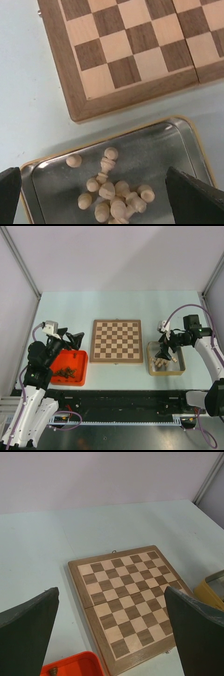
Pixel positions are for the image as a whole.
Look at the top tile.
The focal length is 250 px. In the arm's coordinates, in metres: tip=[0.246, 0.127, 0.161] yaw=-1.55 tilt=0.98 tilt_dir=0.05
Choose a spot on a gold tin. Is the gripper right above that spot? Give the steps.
Gold tin: pixel (179, 137)
Going straight down, the gripper lands at: (98, 171)
Error right in the picture ≈ 0.091 m
Error up in the picture ≈ 0.038 m
Picture right, in the arm's axes = (cos(yaw), sin(yaw)) = (cos(-1.55), sin(-1.55)) = (0.021, -1.000)
Picture up, in the arm's axes = (-sin(yaw), cos(yaw)) = (1.000, 0.021)
Move = error right × picture right + error up × picture up = 0.091 × (0.021, -1.000) + 0.038 × (1.000, 0.021) = (0.040, -0.090) m
New position = tip + move = (0.246, 0.127) + (0.040, -0.090) = (0.286, 0.037) m
Length of the move = √(0.040² + (-0.090)²) = 0.098 m
Lined up (within 0.02 m)? 0.098 ≥ 0.02, so no
